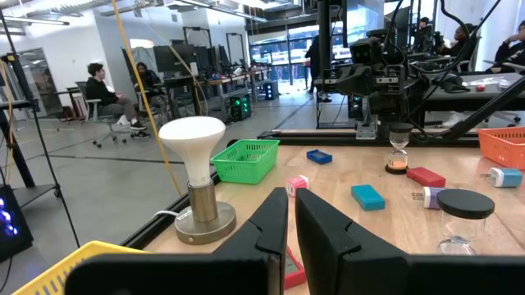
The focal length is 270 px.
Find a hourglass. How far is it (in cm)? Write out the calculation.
Location: (396, 166)
Edges: (396, 174), (401, 123)
Span in pixels = √((401 − 396)² + (174 − 123)²) = 51 px
Real span ≈ 10.5 cm
Depth = focal length × real span / span in pixels = 270 × 10.5 / 51 = 55.6 cm
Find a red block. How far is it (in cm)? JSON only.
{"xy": [420, 173], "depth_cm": 50.2}
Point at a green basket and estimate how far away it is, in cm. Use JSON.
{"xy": [243, 163], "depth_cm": 54.7}
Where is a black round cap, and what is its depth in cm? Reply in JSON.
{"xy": [465, 204], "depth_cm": 25.0}
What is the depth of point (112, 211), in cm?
219.0
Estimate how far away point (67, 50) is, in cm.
462.2
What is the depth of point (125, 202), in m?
2.310
